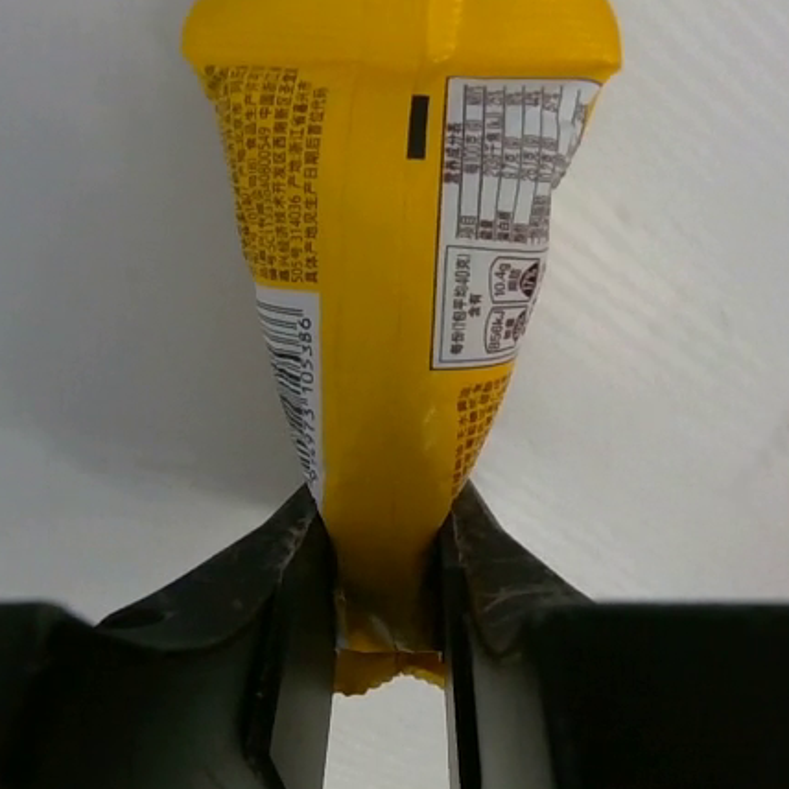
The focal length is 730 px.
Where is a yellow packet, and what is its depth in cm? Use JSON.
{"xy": [402, 104], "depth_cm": 9.8}
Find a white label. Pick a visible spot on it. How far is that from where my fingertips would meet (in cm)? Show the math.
Where the fingertips would meet: pixel (393, 488), depth ≈ 14.9 cm
White label: pixel (513, 131), depth ≈ 10.0 cm
Ahead = object depth - fingertip depth = 10.0 - 14.9 = -4.9 cm
Right of the fingertips ≈ 1.8 cm
Down from the fingertips ≈ -5.5 cm
Straight-line distance = sqrt(ahead^2 + right^2 + down^2) = sqrt((-4.9)^2 + 1.8^2 + (-5.5)^2) = 7.6 cm
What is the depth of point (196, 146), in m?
0.124
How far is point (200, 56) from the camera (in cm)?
10.5
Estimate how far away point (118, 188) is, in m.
0.125
